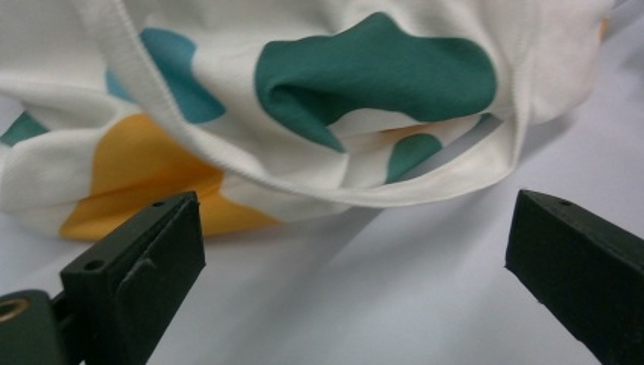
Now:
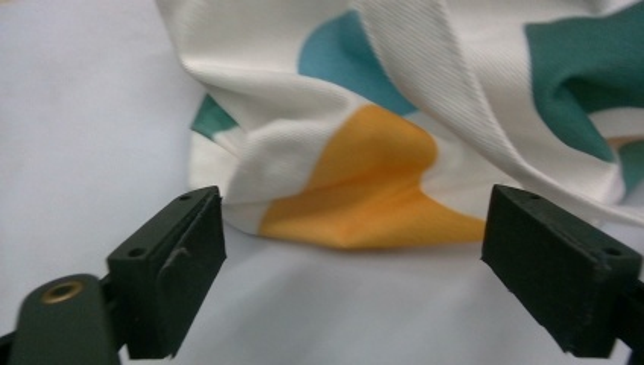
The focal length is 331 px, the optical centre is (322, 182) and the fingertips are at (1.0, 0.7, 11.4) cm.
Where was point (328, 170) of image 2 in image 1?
[112, 173]
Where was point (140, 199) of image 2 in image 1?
out of view
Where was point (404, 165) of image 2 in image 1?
[197, 164]
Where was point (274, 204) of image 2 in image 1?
[77, 207]
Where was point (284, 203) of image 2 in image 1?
[87, 205]
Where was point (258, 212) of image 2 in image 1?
[62, 216]
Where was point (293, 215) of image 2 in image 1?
[97, 216]
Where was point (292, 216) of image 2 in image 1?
[95, 218]
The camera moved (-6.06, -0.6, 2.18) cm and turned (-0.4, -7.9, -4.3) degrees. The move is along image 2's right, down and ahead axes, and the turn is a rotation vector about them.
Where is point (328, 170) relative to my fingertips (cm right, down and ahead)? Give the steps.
Match in image 1: (112, 173)
Lens distortion: small
With the camera's turn undone = (112, 173) rotated by (0.4, 7.9, 4.3) degrees = (172, 158)
Disparity in x = 172 − 328 = -156 px
Pixels from centre = 172 − 322 = -150 px
Depth = (focal length × move right − pixels from centre × move ahead) ÷ disparity = (331 × (-6.06) − (-150) × 2.18) ÷ (-156) = (-2005.86 − (-327)) ÷ (-156) = -1678.86 ÷ (-156) = 10.8 cm
Right of the camera = (x − centre x) × depth ÷ focal length = (328 − 322) × 10.8 ÷ 331 = 0.2 cm
Down from the camera = (y − centre y) × depth ÷ focal length = (170 − 182) × 10.8 ÷ 331 = -0.4 cm
From the fingertips = (right, down, depth) − fingertips = (0.2, -0.4, 10.8) − (1.0, 0.7, 11.4) = (-0.8, -1.1, -0.6) cm
If I closed now, would that point be between the fingertips? maybe
